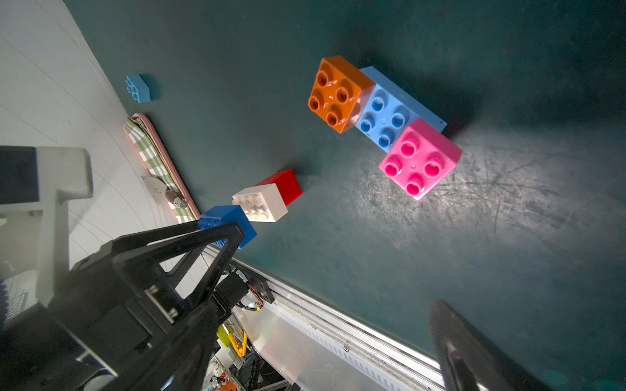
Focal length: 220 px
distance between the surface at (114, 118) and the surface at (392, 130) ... 739 millimetres
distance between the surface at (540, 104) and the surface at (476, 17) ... 54 millimetres
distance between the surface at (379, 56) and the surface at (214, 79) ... 219 millimetres
